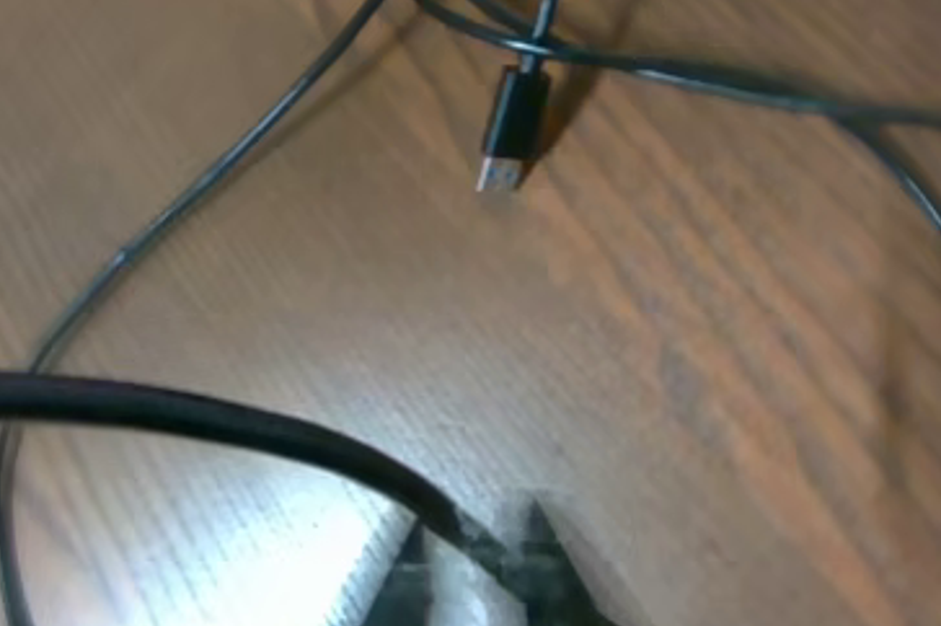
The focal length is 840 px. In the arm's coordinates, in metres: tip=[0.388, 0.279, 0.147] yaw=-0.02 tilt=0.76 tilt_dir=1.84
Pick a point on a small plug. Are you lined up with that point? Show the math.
Small plug: pixel (526, 86)
Going straight down, the gripper lands at: (599, 553)
Offset right in the image ~ -0.016 m
Offset up in the image ~ 0.137 m
Image right, in the arm's axes = (cos(yaw), sin(yaw)) = (cos(-0.02), sin(-0.02)) = (1.000, -0.020)
Image up, in the arm's axes = (-sin(yaw), cos(yaw)) = (0.020, 1.000)
Move = offset right * image right + offset up * image up = -0.016 * (1.000, -0.020) + 0.137 * (0.020, 1.000) = (-0.013, 0.137) m
Target = tip + move = (0.388, 0.279) + (-0.013, 0.137) = (0.375, 0.416) m
Length of the move = sqrt((-0.013)**2 + 0.137**2) = 0.138 m
Lined up (within 0.02 m)? 0.138 >= 0.02, so no
